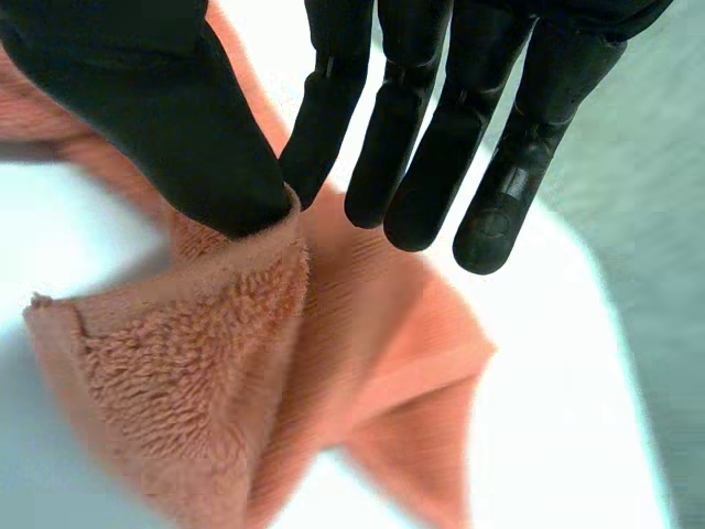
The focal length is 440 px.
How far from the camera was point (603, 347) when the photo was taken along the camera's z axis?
1.453ft

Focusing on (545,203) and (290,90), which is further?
(545,203)

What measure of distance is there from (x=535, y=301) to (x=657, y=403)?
1.814 feet

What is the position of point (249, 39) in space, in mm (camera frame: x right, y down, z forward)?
(-84, -188, 365)

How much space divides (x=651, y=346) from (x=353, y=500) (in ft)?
2.427

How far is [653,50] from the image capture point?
0.555m

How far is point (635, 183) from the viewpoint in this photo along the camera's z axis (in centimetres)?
62.6

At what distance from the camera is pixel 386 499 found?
0.620ft

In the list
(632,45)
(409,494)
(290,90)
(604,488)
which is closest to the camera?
(409,494)

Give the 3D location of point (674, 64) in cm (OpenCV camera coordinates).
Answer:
(42.0, -25.3, 55.3)

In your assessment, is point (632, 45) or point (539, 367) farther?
point (632, 45)

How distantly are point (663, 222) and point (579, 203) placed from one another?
0.117m

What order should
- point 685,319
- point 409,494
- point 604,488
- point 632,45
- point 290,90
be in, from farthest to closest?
point 685,319 > point 632,45 > point 290,90 > point 604,488 > point 409,494

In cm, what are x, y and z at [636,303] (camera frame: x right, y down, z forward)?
(46.7, 6.9, 69.9)

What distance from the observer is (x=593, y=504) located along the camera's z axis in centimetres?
26.8

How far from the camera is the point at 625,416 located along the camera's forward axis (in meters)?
0.370

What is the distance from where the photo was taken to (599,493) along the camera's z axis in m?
0.279

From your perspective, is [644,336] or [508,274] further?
[644,336]

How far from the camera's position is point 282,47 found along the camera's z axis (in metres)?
0.401

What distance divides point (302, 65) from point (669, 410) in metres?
0.832

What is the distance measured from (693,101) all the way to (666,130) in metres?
0.042

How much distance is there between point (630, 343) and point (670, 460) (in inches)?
10.83

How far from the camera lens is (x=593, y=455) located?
0.990 feet
